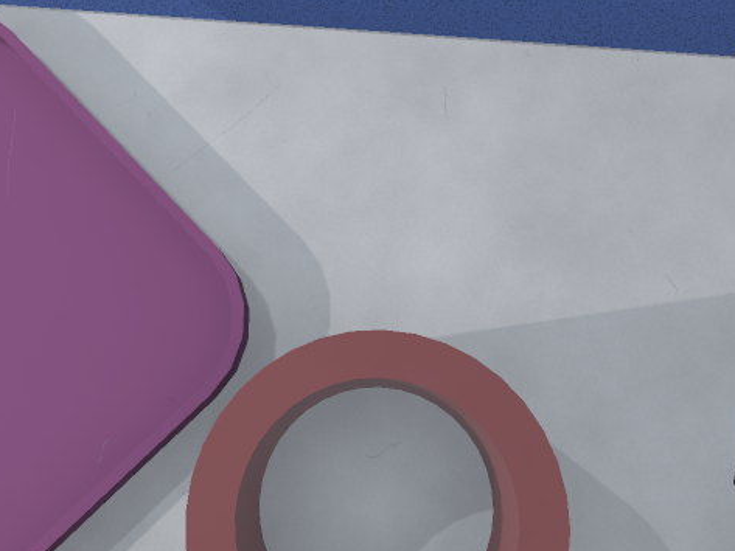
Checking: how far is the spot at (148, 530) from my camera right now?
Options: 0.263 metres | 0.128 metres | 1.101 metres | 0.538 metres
0.263 metres
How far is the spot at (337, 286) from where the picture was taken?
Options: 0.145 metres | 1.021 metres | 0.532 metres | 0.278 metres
0.278 metres
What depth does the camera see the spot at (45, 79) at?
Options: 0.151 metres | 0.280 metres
0.280 metres
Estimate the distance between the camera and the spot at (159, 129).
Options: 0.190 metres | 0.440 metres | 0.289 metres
0.289 metres
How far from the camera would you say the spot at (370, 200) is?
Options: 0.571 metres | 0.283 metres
0.283 metres
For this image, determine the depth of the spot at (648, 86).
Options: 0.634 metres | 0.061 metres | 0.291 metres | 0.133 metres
0.291 metres
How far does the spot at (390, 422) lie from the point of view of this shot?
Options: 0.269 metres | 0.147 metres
0.269 metres
